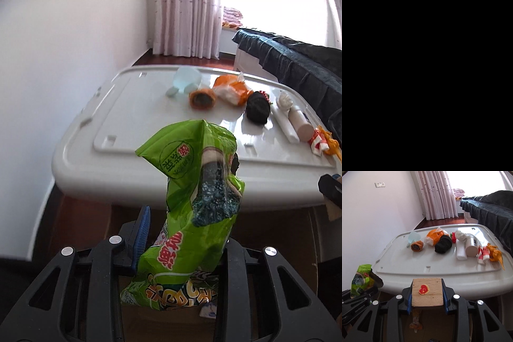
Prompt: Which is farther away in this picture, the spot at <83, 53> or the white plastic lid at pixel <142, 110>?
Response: The spot at <83, 53> is more distant.

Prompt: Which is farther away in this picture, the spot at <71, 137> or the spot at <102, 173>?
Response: The spot at <71, 137> is more distant.

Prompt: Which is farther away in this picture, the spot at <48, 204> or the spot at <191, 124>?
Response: The spot at <48, 204> is more distant.

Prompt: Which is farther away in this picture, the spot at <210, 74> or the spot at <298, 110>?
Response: The spot at <210, 74> is more distant.

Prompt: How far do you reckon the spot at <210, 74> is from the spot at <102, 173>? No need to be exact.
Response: That's roughly 43 centimetres.

